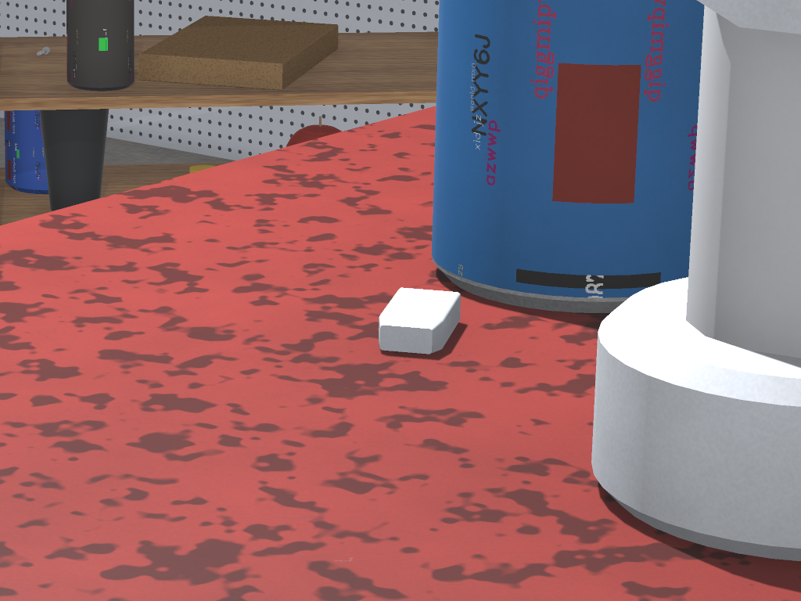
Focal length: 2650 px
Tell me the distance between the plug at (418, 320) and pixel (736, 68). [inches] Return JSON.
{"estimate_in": 5.5}
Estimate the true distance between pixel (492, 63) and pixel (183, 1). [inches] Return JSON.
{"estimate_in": 144.1}
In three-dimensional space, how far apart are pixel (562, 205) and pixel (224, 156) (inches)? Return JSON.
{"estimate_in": 144.1}
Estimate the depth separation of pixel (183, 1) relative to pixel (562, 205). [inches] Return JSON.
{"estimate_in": 142.4}
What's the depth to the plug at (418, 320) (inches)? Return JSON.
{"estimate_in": 23.7}
